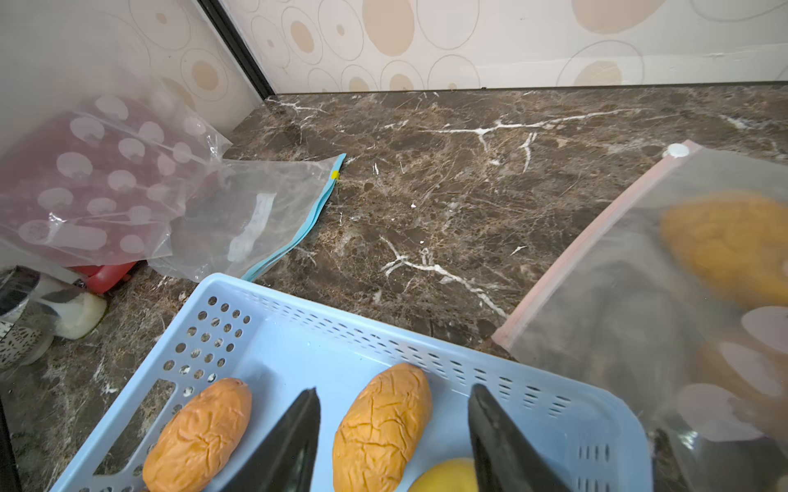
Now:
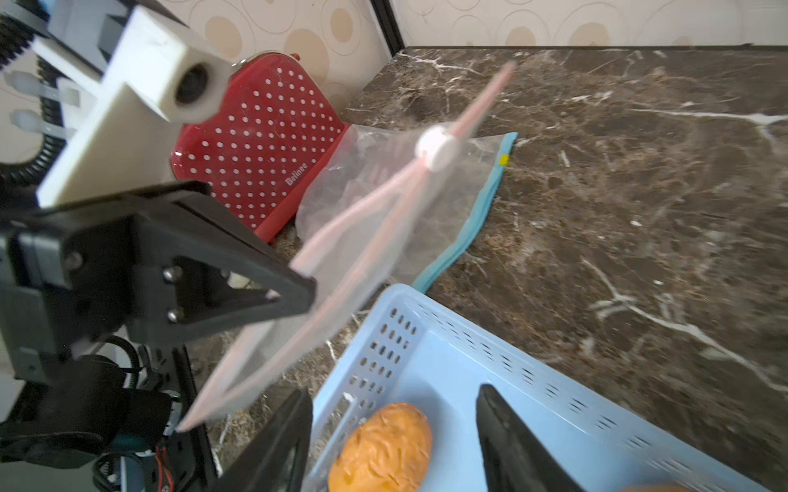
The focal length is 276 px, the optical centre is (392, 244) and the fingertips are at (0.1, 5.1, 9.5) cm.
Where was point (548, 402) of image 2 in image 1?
[345, 343]
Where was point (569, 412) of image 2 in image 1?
[356, 344]
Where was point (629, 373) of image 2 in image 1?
[400, 307]
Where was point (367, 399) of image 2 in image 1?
[194, 386]
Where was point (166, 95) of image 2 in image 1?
out of view
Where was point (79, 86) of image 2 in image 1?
out of view
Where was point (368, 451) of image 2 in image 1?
[178, 423]
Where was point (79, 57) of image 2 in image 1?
out of view
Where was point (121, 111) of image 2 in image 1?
out of view
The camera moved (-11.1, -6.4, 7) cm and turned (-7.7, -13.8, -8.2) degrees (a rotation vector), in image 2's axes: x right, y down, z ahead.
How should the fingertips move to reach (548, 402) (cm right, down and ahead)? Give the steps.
In image 1: (345, 343)
Lens distortion: small
With the camera's turn undone = (345, 343) rotated by (7.7, 13.8, 8.2) degrees = (402, 299)
Shift in x = 402 - 548 = -146 px
Pixels from centre = 402 - 392 = 10 px
Depth = (focal length * move right - pixels from centre * move ahead) / shift = (276 * (-11.1) - 10 * 7) / (-146) = (-3063.6 - 70) / (-146) = -3133.6 / (-146) = 21.5 cm
Right of the camera ≈ 12.2 cm
Down from the camera ≈ 11.6 cm
From the fingertips = (right, down, depth) - fingertips = (12.2, 11.6, 21.5) - (0.1, 5.1, 9.5) = (12.1, 6.5, 12.0) cm
Between the fingers? no
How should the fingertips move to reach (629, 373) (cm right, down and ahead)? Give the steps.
In image 1: (400, 307)
Lens distortion: small
With the camera's turn undone = (400, 307) rotated by (7.7, 13.8, 8.2) degrees = (461, 276)
Shift in x = 461 - 629 = -168 px
Pixels from centre = 461 - 392 = 69 px
Depth = (focal length * move right - pixels from centre * move ahead) / shift = (276 * (-11.1) - 69 * 7) / (-168) = (-3063.6 - 483) / (-168) = -3546.6 / (-168) = 21.1 cm
Right of the camera ≈ 18.2 cm
Down from the camera ≈ 9.2 cm
From the fingertips = (right, down, depth) - fingertips = (18.2, 9.2, 21.1) - (0.1, 5.1, 9.5) = (18.1, 4.1, 11.6) cm
Between the fingers? no
